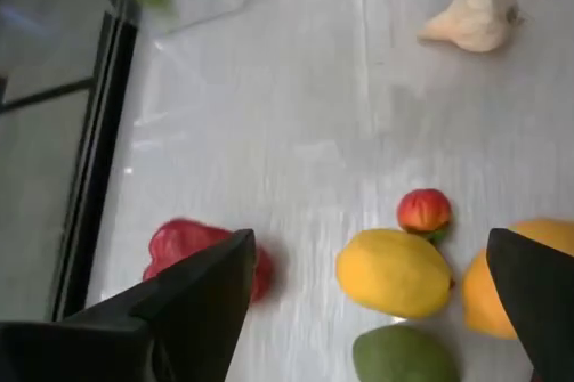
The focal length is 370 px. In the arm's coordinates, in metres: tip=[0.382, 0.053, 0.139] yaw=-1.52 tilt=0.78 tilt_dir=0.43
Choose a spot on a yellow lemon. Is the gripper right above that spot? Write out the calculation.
Yellow lemon: at (394, 275)
Going straight down, the gripper lands at: (423, 281)
Offset right in the picture ≈ -0.015 m
Offset up in the picture ≈ 0.004 m
Picture right, in the arm's axes = (cos(yaw), sin(yaw)) = (cos(-1.52), sin(-1.52)) = (0.051, -0.999)
Picture up, in the arm's axes = (-sin(yaw), cos(yaw)) = (0.999, 0.051)
Move = offset right × picture right + offset up × picture up = -0.015 × (0.051, -0.999) + 0.004 × (0.999, 0.051) = (0.003, 0.015) m
New position = tip + move = (0.382, 0.053) + (0.003, 0.015) = (0.385, 0.068) m
Distance to move = √(0.003² + 0.015²) = 0.015 m
Lined up (within 0.02 m)? 0.015 < 0.02, so yes
